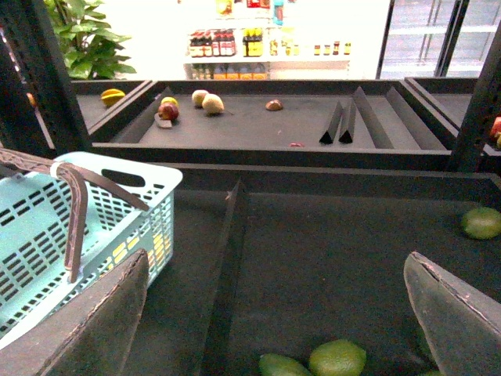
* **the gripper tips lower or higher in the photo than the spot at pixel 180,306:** higher
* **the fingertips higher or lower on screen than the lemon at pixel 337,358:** higher
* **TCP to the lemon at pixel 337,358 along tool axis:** 18 centimetres
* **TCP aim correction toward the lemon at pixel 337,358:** 11 centimetres right / 34 centimetres down
